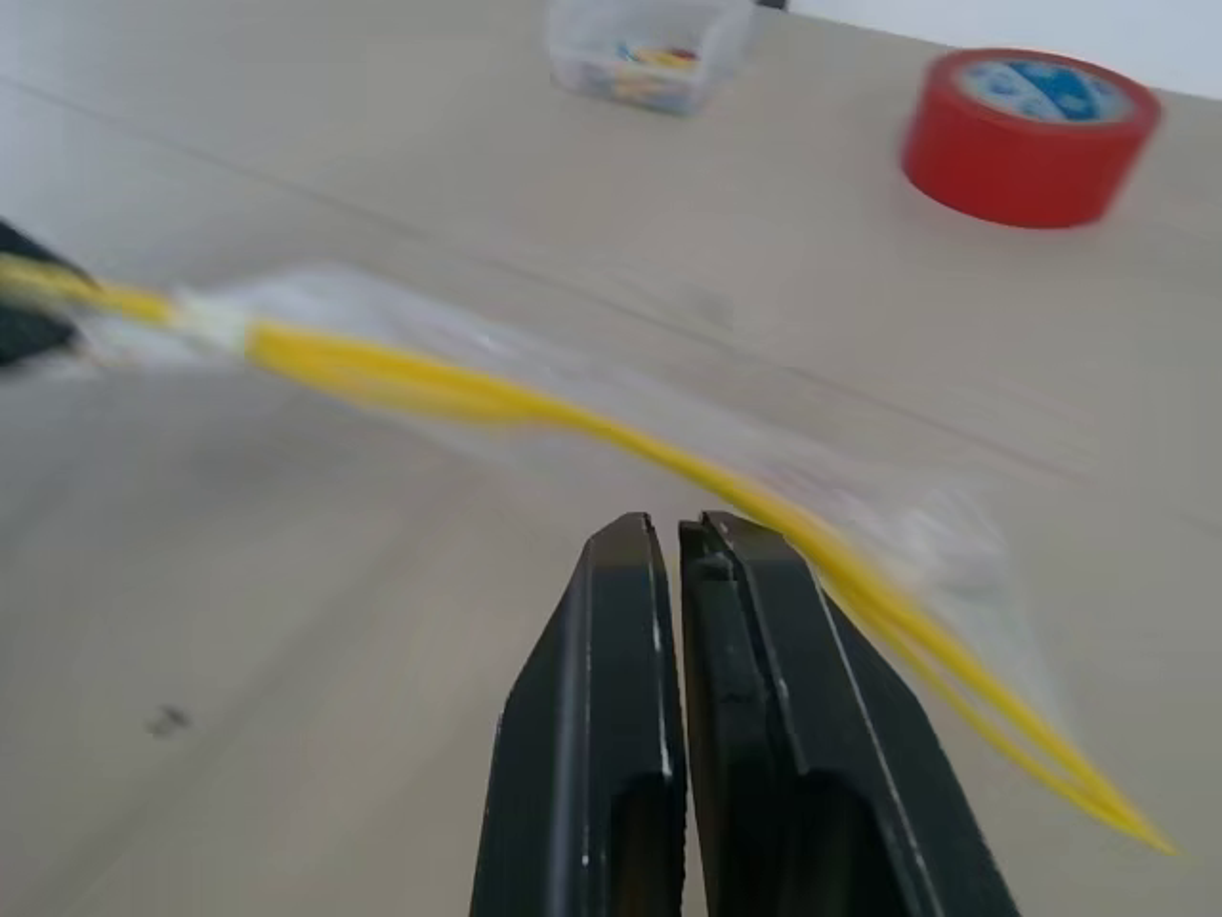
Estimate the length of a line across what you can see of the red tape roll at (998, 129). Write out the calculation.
Real span ≈ 10.8 cm
Endpoints: (919, 103), (1130, 173)
Apparent span = √((1130 − 919)² + (173 − 103)²) = 222 px
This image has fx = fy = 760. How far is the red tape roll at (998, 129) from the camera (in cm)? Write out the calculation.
Distance from the camera = focal length × real span / apparent span = 760 × 10.8 / 222 = 37.0 cm
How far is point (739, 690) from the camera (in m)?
0.063
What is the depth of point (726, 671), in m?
0.065
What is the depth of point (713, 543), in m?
0.081
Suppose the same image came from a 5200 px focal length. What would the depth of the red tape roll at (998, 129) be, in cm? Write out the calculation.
Distance from the camera = focal length × real span / apparent span = 5200 × 10.8 / 222 = 253.0 cm
